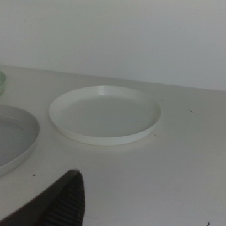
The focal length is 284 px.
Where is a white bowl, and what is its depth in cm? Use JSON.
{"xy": [105, 114], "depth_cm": 49.7}
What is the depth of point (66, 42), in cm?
63.1
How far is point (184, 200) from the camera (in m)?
0.339
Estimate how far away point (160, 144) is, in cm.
43.6
